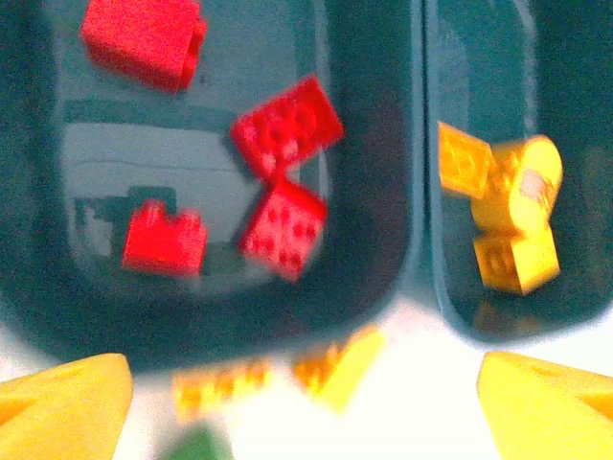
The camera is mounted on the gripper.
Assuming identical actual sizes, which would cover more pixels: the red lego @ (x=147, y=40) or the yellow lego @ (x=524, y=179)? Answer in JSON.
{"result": "the red lego"}
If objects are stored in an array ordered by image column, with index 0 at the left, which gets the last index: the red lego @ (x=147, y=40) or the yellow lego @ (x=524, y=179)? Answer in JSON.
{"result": "the yellow lego"}
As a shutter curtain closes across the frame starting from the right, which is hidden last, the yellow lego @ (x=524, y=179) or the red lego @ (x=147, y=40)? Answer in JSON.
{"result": "the red lego"}
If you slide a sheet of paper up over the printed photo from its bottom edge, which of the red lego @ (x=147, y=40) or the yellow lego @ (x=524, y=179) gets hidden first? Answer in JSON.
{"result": "the yellow lego"}
